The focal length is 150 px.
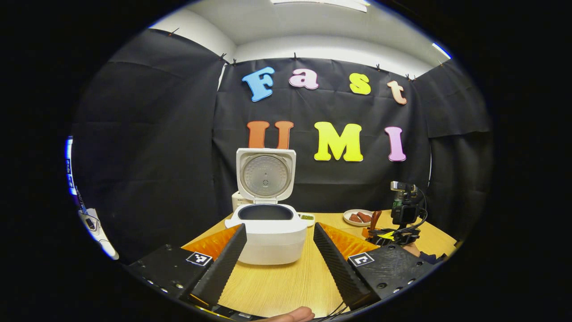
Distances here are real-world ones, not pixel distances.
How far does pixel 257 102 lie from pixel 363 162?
86.7cm

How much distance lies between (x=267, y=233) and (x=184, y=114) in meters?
0.849

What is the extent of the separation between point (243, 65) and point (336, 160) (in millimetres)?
1159

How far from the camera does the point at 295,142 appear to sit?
89.2 cm

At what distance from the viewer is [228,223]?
286mm

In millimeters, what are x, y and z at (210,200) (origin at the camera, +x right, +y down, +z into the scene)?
(-510, 281, 845)

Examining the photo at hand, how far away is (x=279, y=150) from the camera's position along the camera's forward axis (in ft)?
1.705

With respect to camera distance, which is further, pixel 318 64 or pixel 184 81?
pixel 318 64

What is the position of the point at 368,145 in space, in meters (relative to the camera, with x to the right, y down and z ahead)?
(0.543, -0.139, 0.825)

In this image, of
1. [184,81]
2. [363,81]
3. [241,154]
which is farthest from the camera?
[363,81]

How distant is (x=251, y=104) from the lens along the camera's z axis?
0.919 m

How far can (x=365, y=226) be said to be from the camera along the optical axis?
528mm

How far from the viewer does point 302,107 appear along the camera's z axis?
88.9cm

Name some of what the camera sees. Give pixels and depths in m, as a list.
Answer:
- open cooker (268,232): 0.286 m

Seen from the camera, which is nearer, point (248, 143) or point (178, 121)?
point (178, 121)

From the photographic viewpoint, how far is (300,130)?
0.891 meters

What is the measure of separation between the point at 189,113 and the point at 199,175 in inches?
17.61

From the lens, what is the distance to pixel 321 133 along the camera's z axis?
877 millimetres
